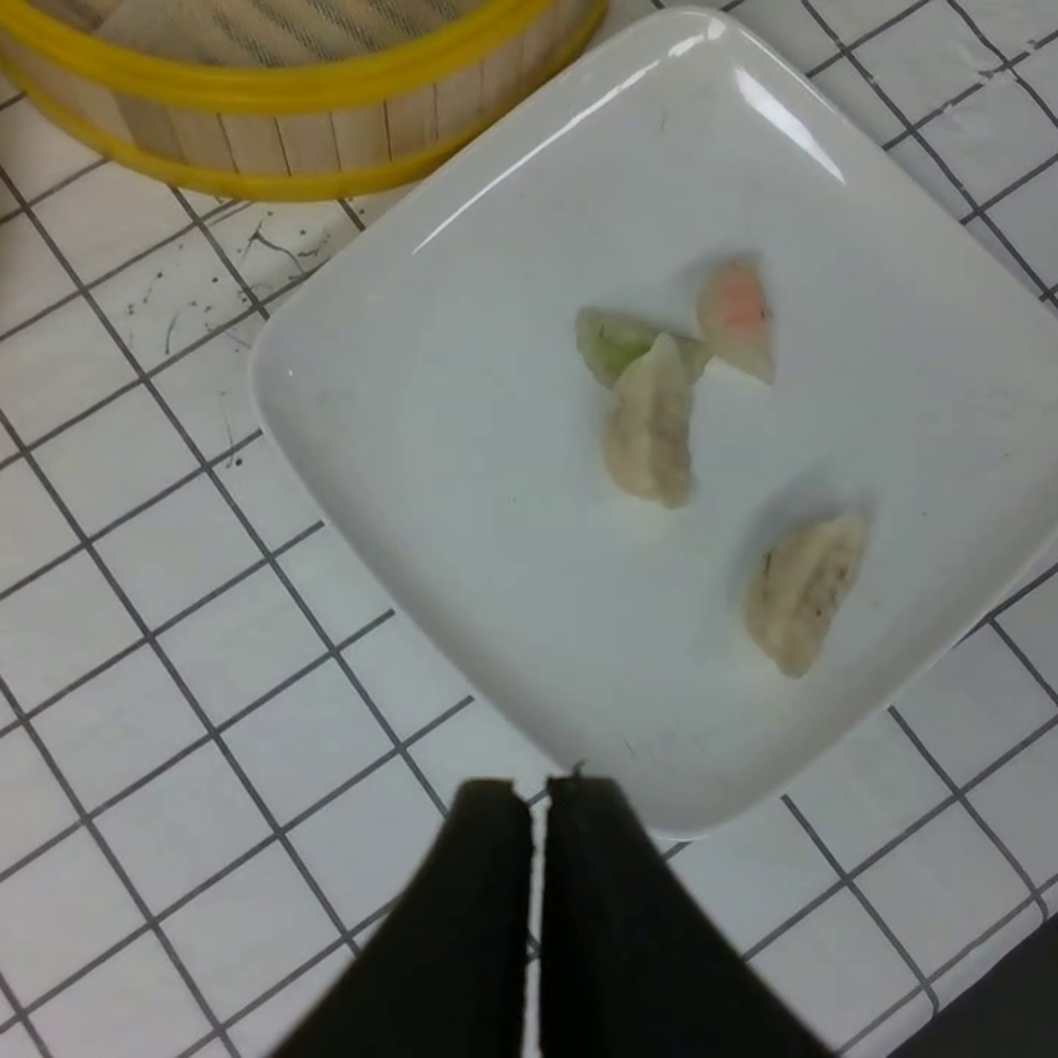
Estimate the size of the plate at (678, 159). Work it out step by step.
Actual size ≈ 23.6 cm
Opposite edges: (449, 163), (921, 671)
Size in pixels = √((921 − 449)² + (671 − 163)²) = 693 px
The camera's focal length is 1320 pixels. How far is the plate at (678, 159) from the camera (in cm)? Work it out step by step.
Depth = focal length × actual size / size in pixels = 1320 × 23.6 / 693 = 45.0 cm
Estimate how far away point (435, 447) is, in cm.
45.4
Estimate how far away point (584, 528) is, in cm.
45.0
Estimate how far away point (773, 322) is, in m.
0.470
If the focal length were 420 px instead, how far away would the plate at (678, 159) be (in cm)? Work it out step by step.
Depth = focal length × actual size / size in pixels = 420 × 23.6 / 693 = 14.3 cm
